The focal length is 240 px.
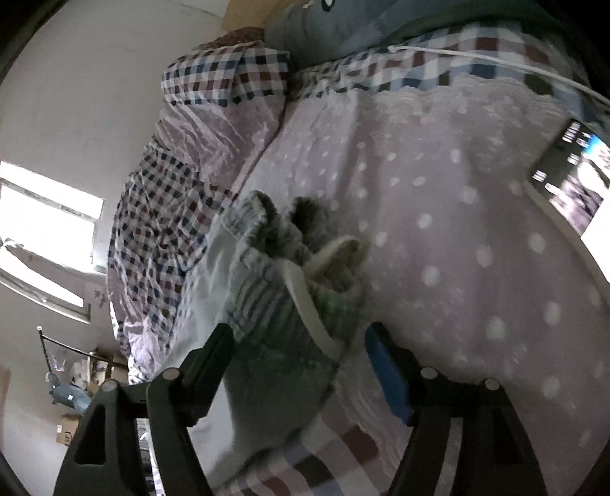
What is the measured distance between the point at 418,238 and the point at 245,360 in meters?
0.114

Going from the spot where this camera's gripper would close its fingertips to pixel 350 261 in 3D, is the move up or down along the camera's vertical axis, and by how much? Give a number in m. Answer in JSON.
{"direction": "up", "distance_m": 0.038}

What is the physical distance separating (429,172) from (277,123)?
40.8cm

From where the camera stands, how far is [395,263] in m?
0.122

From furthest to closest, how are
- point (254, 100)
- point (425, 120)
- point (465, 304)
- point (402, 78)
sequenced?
point (254, 100) > point (402, 78) > point (425, 120) > point (465, 304)

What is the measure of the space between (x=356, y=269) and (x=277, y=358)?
7.3 centimetres

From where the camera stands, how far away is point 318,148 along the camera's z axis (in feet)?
0.870

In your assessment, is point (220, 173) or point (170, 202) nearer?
point (220, 173)

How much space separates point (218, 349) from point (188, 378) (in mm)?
21

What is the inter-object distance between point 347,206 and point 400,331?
11.7cm

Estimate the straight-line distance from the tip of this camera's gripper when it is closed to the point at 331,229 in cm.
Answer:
9.7

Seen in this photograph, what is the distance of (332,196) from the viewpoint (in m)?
0.211

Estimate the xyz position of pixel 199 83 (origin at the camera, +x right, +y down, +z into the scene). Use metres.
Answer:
(-0.241, -0.428, 0.390)

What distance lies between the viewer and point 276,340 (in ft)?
0.396

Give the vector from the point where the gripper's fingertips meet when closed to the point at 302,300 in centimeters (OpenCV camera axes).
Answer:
(0.0, -1.9, -1.5)

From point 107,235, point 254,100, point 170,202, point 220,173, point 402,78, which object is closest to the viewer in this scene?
point 402,78

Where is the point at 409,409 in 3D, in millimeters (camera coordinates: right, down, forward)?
(36, 48, 60)

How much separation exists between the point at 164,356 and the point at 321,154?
2.392 feet

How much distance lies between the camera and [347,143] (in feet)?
0.718

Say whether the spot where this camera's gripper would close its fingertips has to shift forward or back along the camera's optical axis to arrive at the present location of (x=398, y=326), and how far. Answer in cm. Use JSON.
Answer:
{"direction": "back", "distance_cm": 2.0}

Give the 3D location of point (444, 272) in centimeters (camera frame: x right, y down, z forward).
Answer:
(6.8, 0.4, 9.6)

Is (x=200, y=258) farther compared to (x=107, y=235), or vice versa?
(x=107, y=235)

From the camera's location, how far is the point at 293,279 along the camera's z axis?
11.7 cm

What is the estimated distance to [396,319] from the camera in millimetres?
111

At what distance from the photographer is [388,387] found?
0.256 ft

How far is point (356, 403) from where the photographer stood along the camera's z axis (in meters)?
0.114

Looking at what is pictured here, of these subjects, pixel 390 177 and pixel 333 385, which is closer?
pixel 333 385
